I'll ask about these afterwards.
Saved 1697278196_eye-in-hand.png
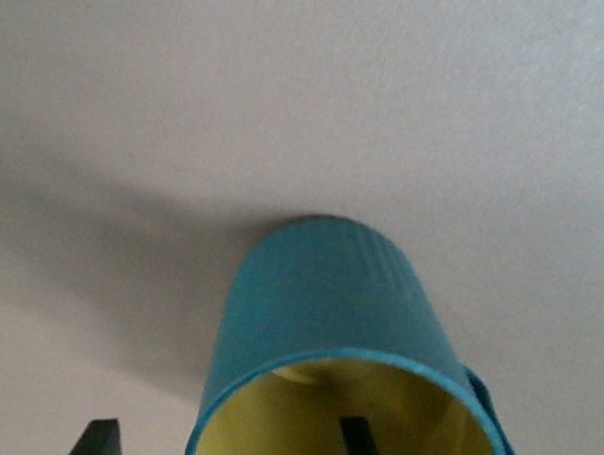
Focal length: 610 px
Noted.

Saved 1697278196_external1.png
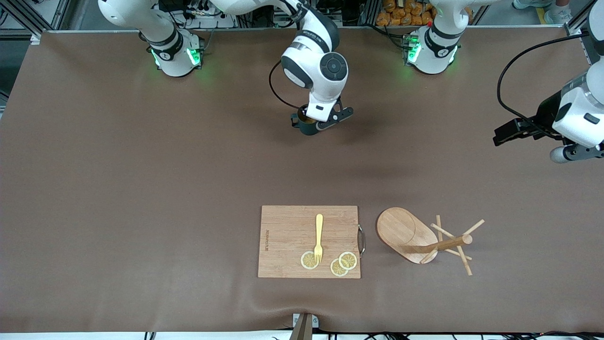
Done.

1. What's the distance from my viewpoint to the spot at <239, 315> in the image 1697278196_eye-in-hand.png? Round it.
The range from the camera to the spot at <239, 315> in the image 1697278196_eye-in-hand.png is 19 cm.
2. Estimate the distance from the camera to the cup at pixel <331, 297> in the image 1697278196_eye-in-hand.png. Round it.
From the lens, the cup at pixel <331, 297> in the image 1697278196_eye-in-hand.png is about 17 cm away.
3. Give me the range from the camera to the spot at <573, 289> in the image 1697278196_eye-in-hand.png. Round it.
The spot at <573, 289> in the image 1697278196_eye-in-hand.png lies at roughly 25 cm from the camera.
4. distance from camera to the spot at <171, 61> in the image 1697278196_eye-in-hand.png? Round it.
By my estimate, the spot at <171, 61> in the image 1697278196_eye-in-hand.png is 22 cm from the camera.
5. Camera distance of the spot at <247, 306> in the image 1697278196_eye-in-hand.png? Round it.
The camera is separated from the spot at <247, 306> in the image 1697278196_eye-in-hand.png by 19 cm.
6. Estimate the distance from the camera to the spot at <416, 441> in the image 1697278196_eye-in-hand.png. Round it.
The z-distance from the camera to the spot at <416, 441> in the image 1697278196_eye-in-hand.png is 20 cm.
